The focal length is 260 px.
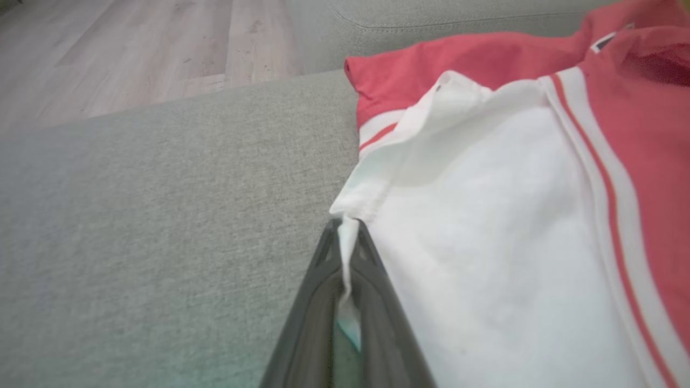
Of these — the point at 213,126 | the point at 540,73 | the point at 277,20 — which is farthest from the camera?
the point at 277,20

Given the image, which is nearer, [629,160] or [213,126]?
[629,160]

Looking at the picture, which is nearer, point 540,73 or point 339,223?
point 339,223

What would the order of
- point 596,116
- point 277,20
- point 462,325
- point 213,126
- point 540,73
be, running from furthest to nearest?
point 277,20 > point 213,126 > point 540,73 > point 596,116 > point 462,325

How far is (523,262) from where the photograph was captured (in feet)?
0.283

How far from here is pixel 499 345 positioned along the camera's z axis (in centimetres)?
7.5

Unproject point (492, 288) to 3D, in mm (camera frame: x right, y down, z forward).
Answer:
(47, 26, 83)

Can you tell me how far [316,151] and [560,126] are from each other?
106mm

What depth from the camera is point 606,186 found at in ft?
0.293

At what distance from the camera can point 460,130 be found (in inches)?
4.17

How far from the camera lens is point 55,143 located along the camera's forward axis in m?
0.166

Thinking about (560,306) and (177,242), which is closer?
(560,306)

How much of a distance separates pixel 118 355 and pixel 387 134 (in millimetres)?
126

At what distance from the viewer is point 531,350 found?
0.075 metres

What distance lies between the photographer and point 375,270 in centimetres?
7.7

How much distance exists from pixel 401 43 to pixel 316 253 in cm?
36.5

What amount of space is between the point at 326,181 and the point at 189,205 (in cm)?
6.3

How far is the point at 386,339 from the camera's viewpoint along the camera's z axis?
0.061 metres

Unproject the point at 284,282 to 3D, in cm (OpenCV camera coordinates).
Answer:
(-2.2, 2.7, 9.4)

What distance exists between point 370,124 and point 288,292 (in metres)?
0.081

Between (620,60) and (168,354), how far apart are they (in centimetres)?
21.3

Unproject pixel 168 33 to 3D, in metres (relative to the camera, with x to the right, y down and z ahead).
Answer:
(-0.780, -0.763, 1.117)

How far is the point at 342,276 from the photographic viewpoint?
3.11 inches
